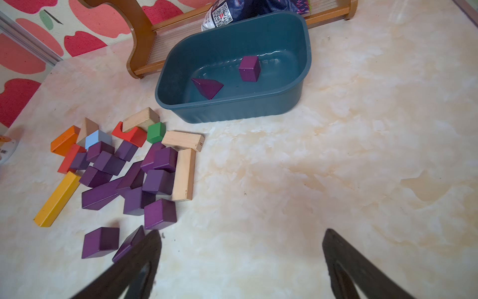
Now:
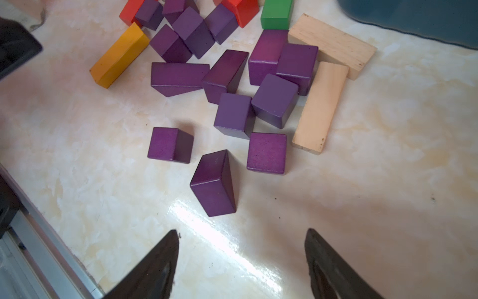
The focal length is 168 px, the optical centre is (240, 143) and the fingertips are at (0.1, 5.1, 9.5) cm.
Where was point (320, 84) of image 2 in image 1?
[180, 162]
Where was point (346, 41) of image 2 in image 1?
[188, 136]
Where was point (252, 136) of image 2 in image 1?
[145, 208]
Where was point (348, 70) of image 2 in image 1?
[191, 150]
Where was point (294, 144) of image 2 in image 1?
[174, 201]
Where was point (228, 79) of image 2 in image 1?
[132, 181]
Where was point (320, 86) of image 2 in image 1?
[179, 163]
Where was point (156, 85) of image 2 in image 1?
[86, 206]
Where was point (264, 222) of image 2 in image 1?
[171, 259]
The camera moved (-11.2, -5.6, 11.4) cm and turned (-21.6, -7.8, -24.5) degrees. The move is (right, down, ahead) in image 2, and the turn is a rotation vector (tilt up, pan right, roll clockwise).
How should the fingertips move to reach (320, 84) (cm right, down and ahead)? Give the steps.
In image 1: (180, 162)
Lens distortion: small
With the camera's turn undone = (180, 162) rotated by (21.6, 7.8, 24.5) degrees = (213, 77)
Disparity in x = 213 - 320 = -107 px
Pixels from centre = 213 - 240 = -27 px
Depth = (focal length * move right - pixels from centre * move ahead) / disparity = (168 * (-11.2) - (-27) * 11.4) / (-107) = (-1881.6 - (-307.8)) / (-107) = -1573.8 / (-107) = 14.7 cm
Right of the camera ≈ 7.1 cm
Down from the camera ≈ -4.8 cm
From the fingertips = (right, down, depth) - fingertips = (7.1, -4.8, 14.7) - (0.1, 5.1, 9.5) = (7.0, -9.9, 5.2) cm
Between the fingers? no
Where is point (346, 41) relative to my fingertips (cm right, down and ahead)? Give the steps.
In image 1: (188, 136)
Lens distortion: small
With the camera's turn undone = (188, 136) rotated by (21.6, 7.8, 24.5) degrees = (230, 53)
Disparity in x = 230 - 346 = -116 px
Pixels from centre = 230 - 240 = -10 px
Depth = (focal length * move right - pixels from centre * move ahead) / disparity = (168 * (-11.2) - (-10) * 11.4) / (-116) = (-1881.6 - (-114)) / (-116) = -1767.6 / (-116) = 15.2 cm
Right of the camera ≈ 9.6 cm
Down from the camera ≈ -8.6 cm
From the fingertips = (right, down, depth) - fingertips = (9.6, -8.6, 15.2) - (0.1, 5.1, 9.5) = (9.5, -13.7, 5.7) cm
Between the fingers? no
